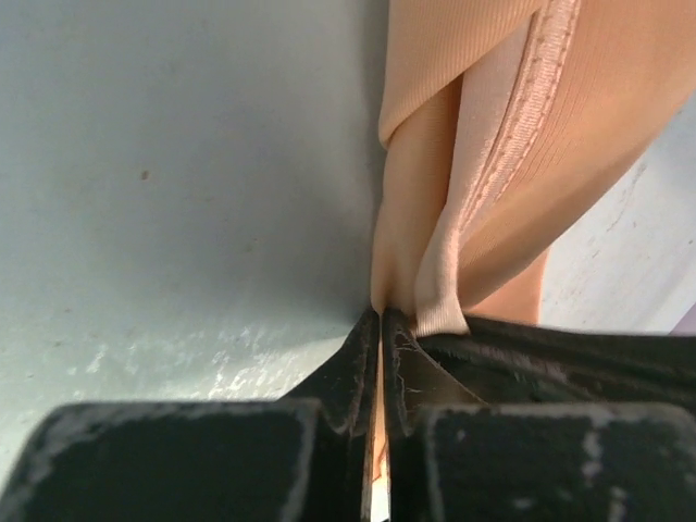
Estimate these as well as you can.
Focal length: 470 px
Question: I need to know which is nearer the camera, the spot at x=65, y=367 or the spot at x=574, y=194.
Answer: That would be the spot at x=65, y=367.

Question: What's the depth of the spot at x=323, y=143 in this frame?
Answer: It's roughly 10.0cm from the lens.

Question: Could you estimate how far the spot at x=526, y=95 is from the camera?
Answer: About 10.1cm.

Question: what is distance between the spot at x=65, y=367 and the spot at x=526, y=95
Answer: 11.1cm

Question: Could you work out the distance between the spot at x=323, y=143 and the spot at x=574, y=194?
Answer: Straight line: 8.3cm.

